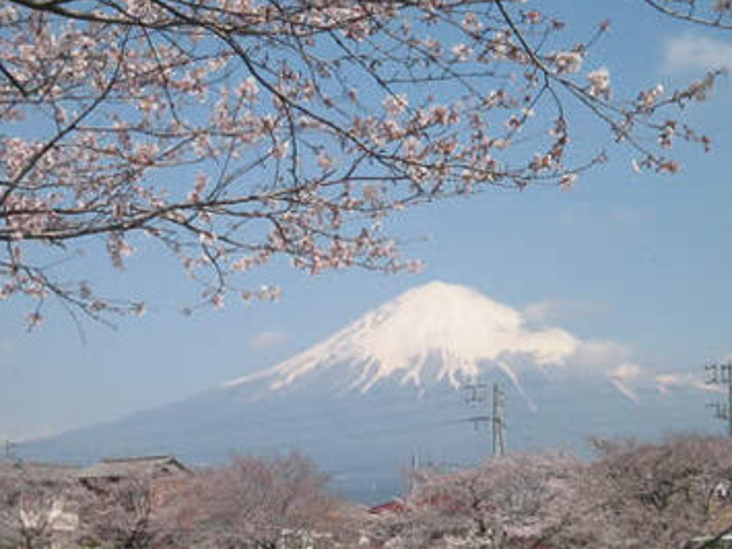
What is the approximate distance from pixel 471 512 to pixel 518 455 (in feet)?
11.6

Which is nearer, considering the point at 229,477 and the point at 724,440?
the point at 724,440

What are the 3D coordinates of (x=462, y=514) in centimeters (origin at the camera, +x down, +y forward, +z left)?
(952, 4351, -377)

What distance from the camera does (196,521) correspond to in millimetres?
48838

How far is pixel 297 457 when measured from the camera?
5073 centimetres

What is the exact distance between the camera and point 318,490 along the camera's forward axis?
49176mm

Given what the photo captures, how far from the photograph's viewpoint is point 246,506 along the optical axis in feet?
158

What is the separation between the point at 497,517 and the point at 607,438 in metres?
5.46

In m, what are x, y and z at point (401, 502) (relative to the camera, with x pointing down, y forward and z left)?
(9.73, 46.61, -1.43)

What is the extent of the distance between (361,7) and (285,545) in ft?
146

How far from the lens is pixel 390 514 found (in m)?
45.8

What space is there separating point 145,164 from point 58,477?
171 ft

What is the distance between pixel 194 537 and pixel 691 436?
72.2 ft

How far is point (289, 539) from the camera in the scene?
48070mm

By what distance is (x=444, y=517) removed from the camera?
43.7 m

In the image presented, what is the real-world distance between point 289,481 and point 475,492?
30.7 feet

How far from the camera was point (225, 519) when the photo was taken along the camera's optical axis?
48965mm

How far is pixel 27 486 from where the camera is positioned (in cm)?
5482

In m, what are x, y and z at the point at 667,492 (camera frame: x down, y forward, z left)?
(7.97, 40.93, -10.93)
